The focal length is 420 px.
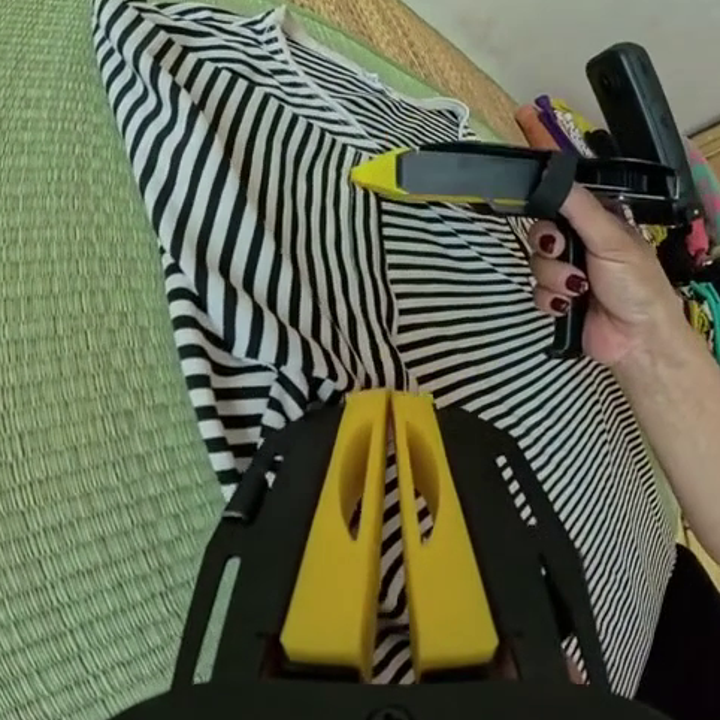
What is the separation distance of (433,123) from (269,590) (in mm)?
562

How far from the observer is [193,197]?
205 mm

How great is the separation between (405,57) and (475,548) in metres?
0.675

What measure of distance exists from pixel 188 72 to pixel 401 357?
24.6 centimetres

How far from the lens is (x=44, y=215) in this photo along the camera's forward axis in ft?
0.512

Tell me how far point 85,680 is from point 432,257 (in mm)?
362

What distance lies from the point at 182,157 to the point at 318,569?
0.723 ft

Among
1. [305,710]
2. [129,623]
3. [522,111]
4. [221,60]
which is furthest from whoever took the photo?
[522,111]

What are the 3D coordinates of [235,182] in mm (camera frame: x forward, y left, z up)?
(222, 70, 100)

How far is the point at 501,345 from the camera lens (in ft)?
1.262

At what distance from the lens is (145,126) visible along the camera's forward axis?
0.200 metres

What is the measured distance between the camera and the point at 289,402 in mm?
194

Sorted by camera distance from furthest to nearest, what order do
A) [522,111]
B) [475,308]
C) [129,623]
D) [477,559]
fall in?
[522,111]
[475,308]
[129,623]
[477,559]

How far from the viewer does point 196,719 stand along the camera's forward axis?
0.042m

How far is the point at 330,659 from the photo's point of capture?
57 mm

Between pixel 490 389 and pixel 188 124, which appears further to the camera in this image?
pixel 490 389

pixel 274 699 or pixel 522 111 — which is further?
pixel 522 111

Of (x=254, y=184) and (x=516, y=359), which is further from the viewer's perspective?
(x=516, y=359)

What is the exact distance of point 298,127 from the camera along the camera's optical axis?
0.297m

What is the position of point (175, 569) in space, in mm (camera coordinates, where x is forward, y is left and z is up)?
(143, 74, -80)

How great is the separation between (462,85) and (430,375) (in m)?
0.669

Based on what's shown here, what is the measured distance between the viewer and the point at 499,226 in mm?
499

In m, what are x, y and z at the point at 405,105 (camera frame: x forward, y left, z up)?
(0.458, -0.050, 0.308)
